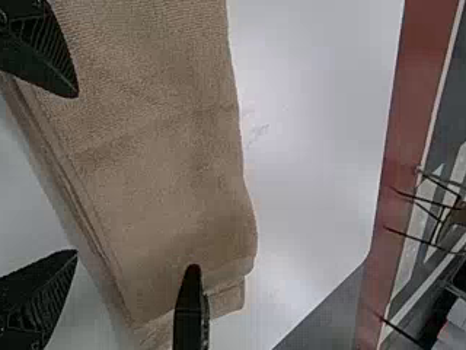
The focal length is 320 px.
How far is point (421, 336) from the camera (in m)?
7.170
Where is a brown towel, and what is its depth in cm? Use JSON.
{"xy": [162, 159], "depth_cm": 28.3}
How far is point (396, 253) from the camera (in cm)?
382.2
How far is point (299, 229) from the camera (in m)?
0.507
